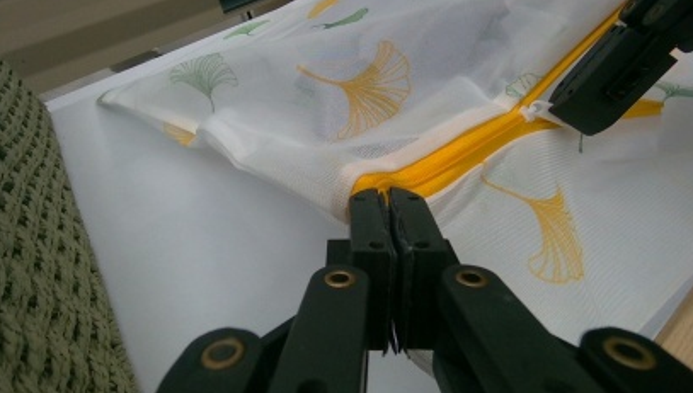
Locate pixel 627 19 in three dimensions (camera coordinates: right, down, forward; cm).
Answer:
(11.0, -6.9, 14.4)

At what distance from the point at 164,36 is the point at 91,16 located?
0.700 ft

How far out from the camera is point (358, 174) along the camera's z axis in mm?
132

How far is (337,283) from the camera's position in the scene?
0.236 feet

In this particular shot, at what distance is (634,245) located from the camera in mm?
170

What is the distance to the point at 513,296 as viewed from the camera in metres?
0.065

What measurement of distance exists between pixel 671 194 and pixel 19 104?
427 mm

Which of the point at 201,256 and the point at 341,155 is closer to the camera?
the point at 341,155

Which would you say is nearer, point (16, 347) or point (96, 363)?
point (16, 347)

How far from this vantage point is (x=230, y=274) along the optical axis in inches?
7.59

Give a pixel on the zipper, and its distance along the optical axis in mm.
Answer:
(460, 152), 157 mm

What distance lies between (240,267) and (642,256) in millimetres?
193

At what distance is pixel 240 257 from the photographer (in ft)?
0.654

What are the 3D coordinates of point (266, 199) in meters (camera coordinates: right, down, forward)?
(-0.049, 0.002, 0.226)

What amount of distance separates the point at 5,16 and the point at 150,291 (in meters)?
1.281

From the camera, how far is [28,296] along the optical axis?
0.129 metres

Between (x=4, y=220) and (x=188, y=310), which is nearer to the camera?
(x=4, y=220)

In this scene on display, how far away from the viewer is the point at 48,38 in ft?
3.548
